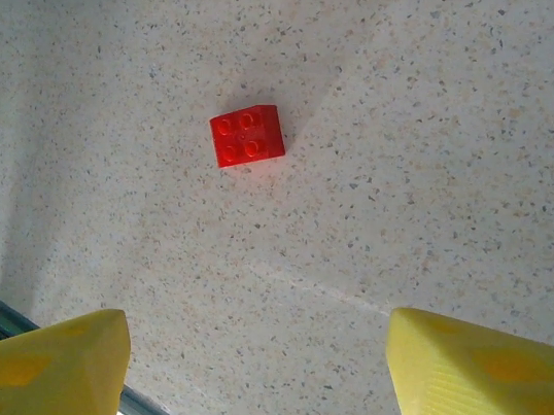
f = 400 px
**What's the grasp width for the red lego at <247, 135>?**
My estimate is 4.3 centimeters.

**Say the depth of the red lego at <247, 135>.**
Roughly 23.8 centimeters.

